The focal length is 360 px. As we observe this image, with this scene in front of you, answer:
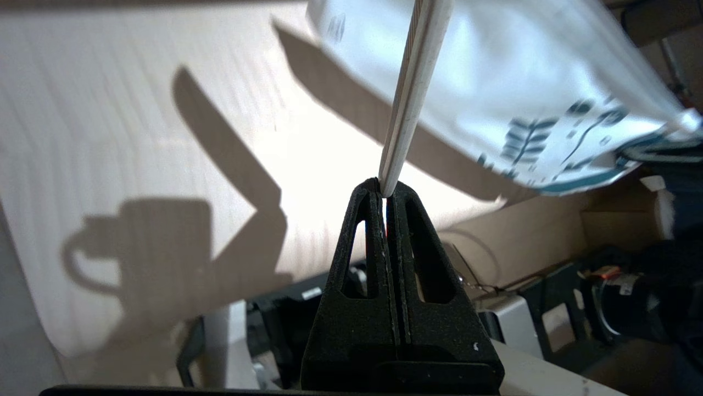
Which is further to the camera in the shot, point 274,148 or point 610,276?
point 610,276

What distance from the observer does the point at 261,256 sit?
0.26 metres

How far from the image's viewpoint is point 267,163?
25.8 centimetres

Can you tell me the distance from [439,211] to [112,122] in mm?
253

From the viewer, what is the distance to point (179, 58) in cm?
23.7

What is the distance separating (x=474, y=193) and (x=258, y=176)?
19.7 centimetres

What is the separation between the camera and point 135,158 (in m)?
0.23

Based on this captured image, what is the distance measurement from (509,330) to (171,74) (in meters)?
0.46

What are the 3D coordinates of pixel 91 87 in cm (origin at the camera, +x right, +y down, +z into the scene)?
(-16.3, -7.2, 22.0)

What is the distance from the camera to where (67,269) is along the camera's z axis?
214 mm

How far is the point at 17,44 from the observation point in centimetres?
20.7

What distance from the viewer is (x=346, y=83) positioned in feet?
0.94

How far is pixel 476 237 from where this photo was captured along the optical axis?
1234 millimetres

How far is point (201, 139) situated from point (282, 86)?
2.77 inches

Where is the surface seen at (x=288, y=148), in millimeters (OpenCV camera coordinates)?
(-48, -40, 265)

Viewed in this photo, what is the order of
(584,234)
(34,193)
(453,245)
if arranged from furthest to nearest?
(584,234), (453,245), (34,193)

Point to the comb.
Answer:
(414, 91)

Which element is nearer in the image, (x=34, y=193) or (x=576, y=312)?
(x=34, y=193)
